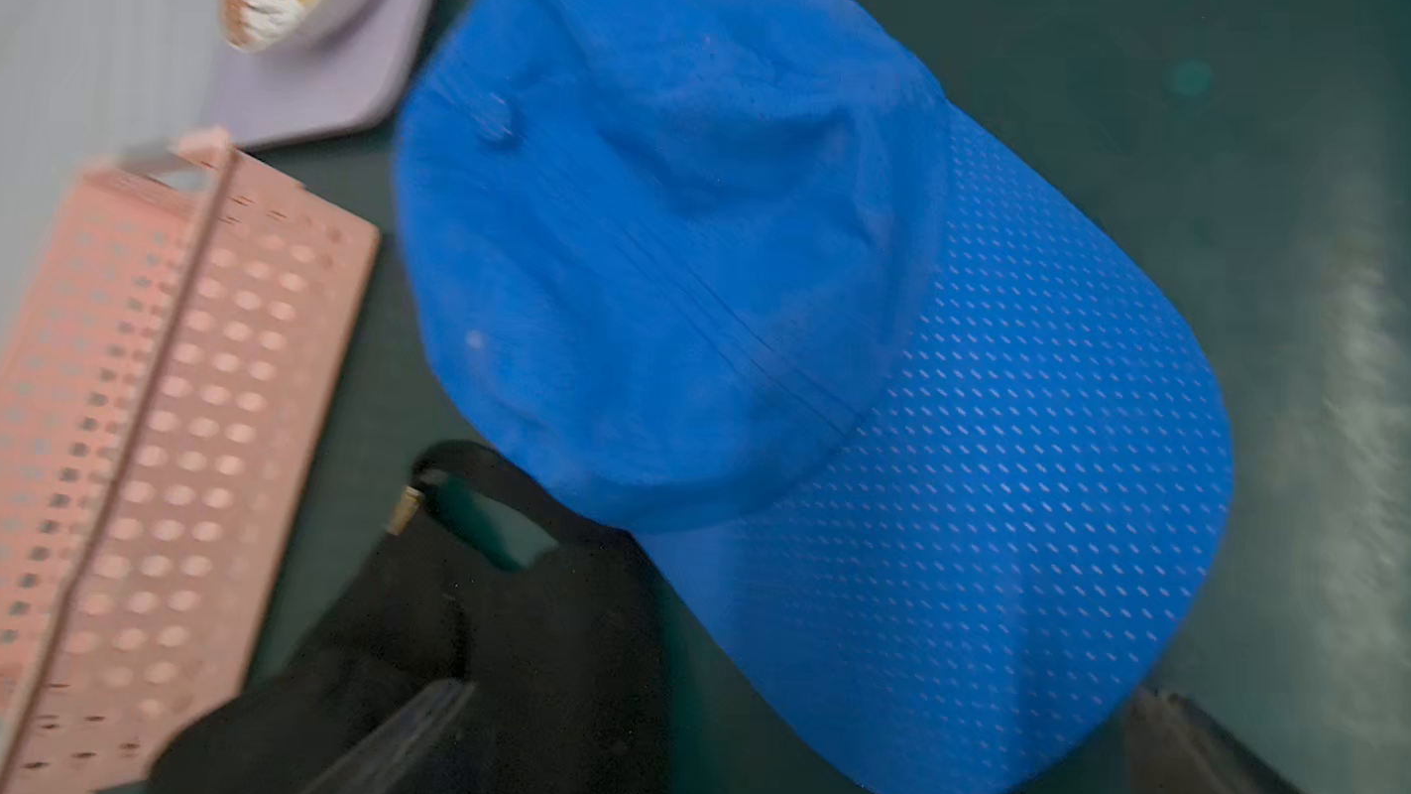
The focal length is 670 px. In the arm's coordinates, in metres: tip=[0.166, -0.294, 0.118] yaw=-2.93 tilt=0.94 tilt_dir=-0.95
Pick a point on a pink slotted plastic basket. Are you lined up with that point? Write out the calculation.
Pink slotted plastic basket: at (75, 621)
Where the gripper would land if lowered vertically: (972, 678)
Offset right in the picture ≈ -0.354 m
Offset up in the picture ≈ 0.014 m
Picture right, in the arm's axes = (cos(yaw), sin(yaw)) = (cos(-2.93), sin(-2.93)) = (-0.978, -0.210)
Picture up, in the arm's axes = (-sin(yaw), cos(yaw)) = (0.210, -0.978)
Move = offset right · picture right + offset up · picture up = -0.354 · (-0.978, -0.210) + 0.014 · (0.210, -0.978) = (0.349, 0.061) m
Goal = tip + move = (0.166, -0.294) + (0.349, 0.061) = (0.515, -0.233) m
Distance to move = √(0.349² + 0.061²) = 0.354 m
Lined up (within 0.02 m)? 0.354 ≥ 0.02, so no
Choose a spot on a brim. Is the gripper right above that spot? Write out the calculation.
Brim: at (948, 600)
Where the gripper would land if lowered vertically: (972, 678)
Offset right in the picture ≈ -0.003 m
Offset up in the picture ≈ 0.017 m
Picture right, in the arm's axes = (cos(yaw), sin(yaw)) = (cos(-2.93), sin(-2.93)) = (-0.978, -0.210)
Picture up, in the arm's axes = (-sin(yaw), cos(yaw)) = (0.210, -0.978)
Move = offset right · picture right + offset up · picture up = -0.003 · (-0.978, -0.210) + 0.017 · (0.210, -0.978) = (0.007, -0.016) m
Goal = tip + move = (0.166, -0.294) + (0.007, -0.016) = (0.173, -0.310) m
Distance to move = √(0.007² + (-0.016)²) = 0.017 m
Lined up (within 0.02 m)? 0.017 < 0.02, so yes
